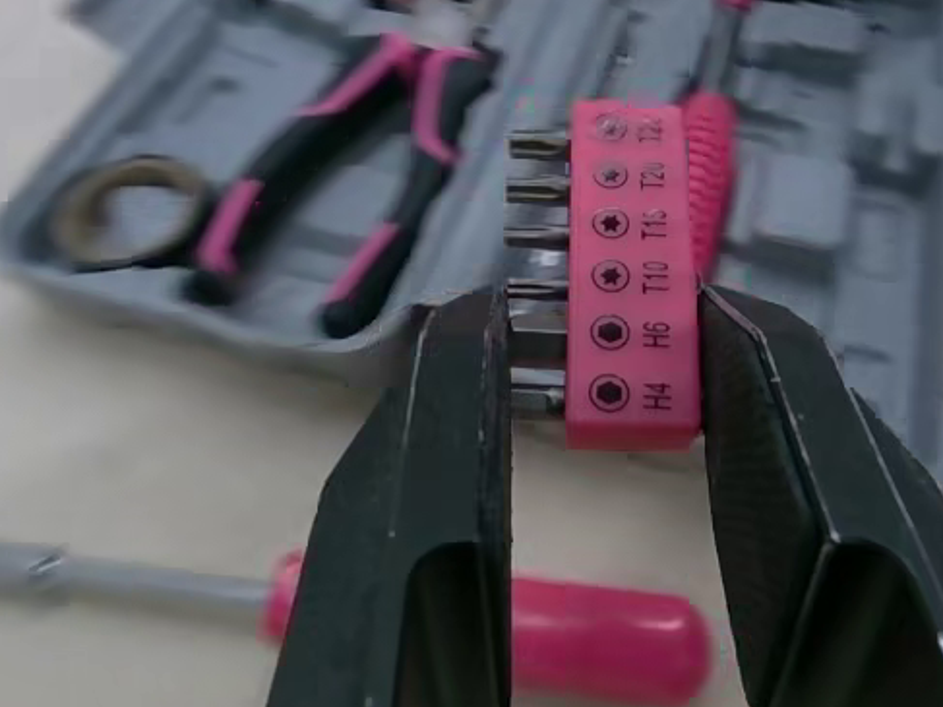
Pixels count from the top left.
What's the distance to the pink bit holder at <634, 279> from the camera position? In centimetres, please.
9.3 centimetres.
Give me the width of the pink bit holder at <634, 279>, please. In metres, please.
0.016 metres.
